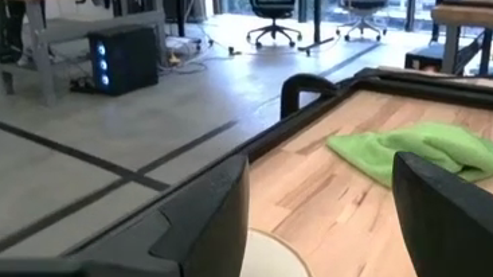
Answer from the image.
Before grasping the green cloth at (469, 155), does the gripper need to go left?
No.

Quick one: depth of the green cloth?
18.7 inches.

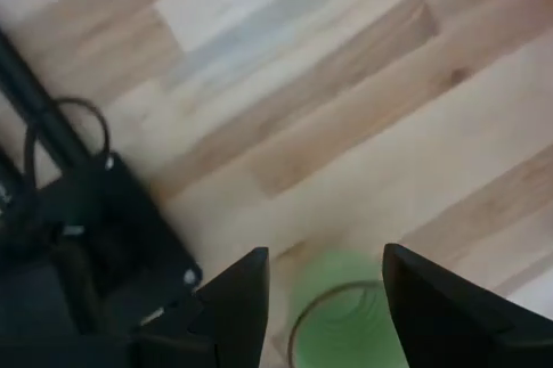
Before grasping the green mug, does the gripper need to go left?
No.

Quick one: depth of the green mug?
12.6 inches.

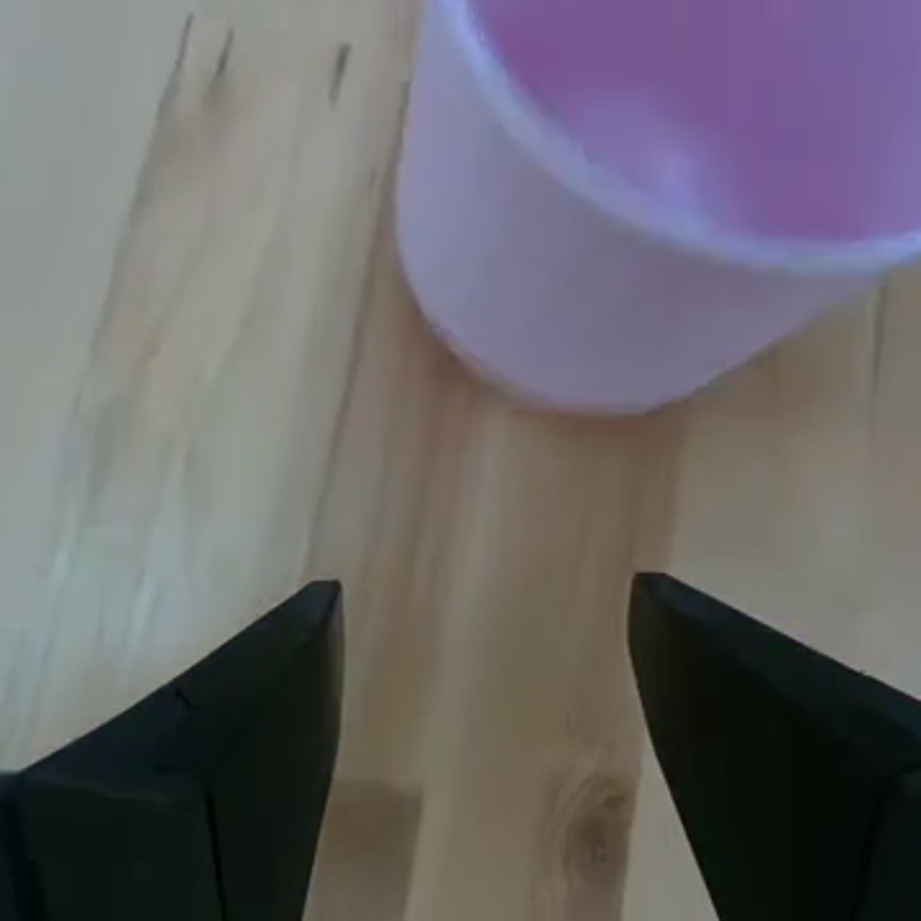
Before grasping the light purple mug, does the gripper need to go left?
No.

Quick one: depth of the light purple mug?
7.7 inches.

